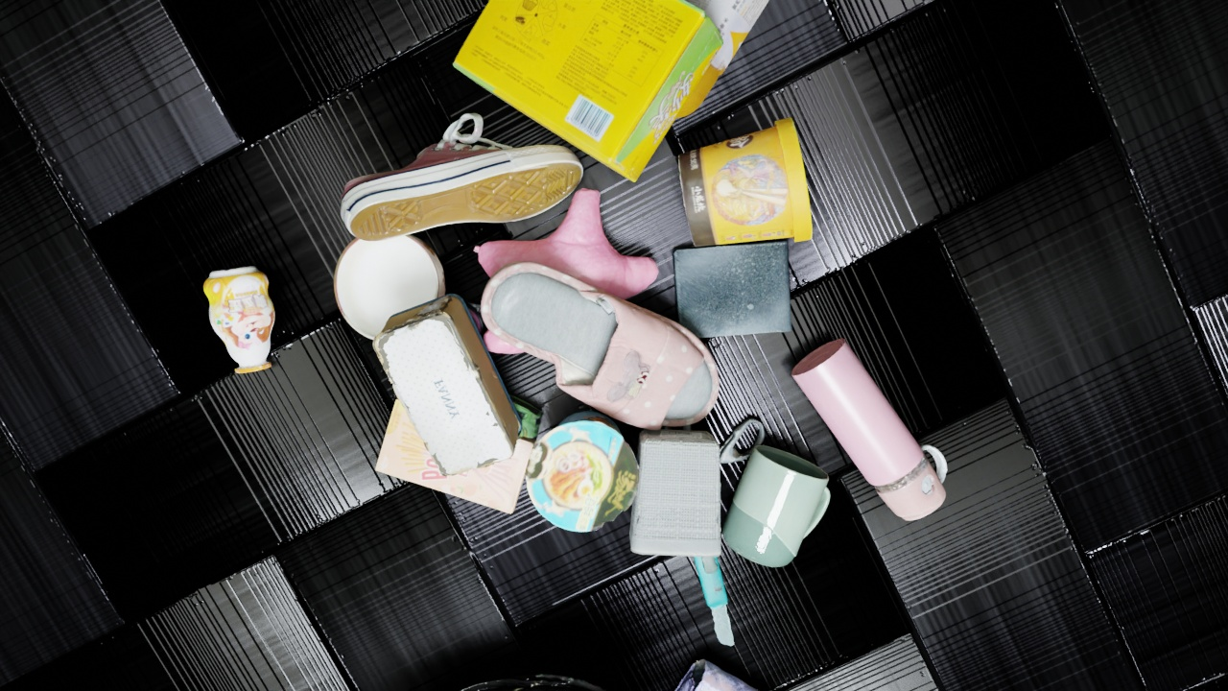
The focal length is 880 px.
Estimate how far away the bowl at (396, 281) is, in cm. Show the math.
Edges: (333, 287), (445, 288)
Real size parallel to the image plane ~ 11.5 cm
Size in the image = sqrt((445 - 333)**2 + (288 - 287)**2) = 112 px
Distance from the camera = focal length * real size / size in the image = 880 * 11.5 / 112 = 90.4 cm
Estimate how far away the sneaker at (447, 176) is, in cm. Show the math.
Edges: (340, 200), (583, 167)
Real size parallel to the image plane ~ 24.1 cm
Size in the image = sqrt((583 - 340)**2 + (200 - 167)**2) = 245 px
Distance from the camera = focal length * real size / size in the image = 880 * 24.1 / 245 = 86.6 cm
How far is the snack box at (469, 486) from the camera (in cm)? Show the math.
Edges: (384, 436), (524, 478)
Real size parallel to the image plane ~ 15.8 cm
Size in the image = sqrt((524 - 384)**2 + (478 - 436)**2) = 146 px
Distance from the camera = focal length * real size / size in the image = 880 * 15.8 / 146 = 95.2 cm
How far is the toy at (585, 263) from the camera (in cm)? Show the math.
Edges: (485, 343), (652, 258)
Real size parallel to the image plane ~ 19.0 cm
Size in the image = sqrt((652 - 485)**2 + (343 - 258)**2) = 187 px
Distance from the camera = focal length * real size / size in the image = 880 * 19.0 / 187 = 89.4 cm
